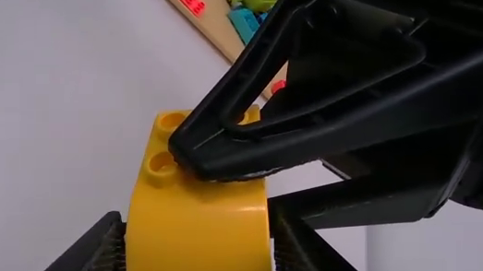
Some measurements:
| the yellow lego assembly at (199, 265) depth from viewpoint | 7.6 centimeters |
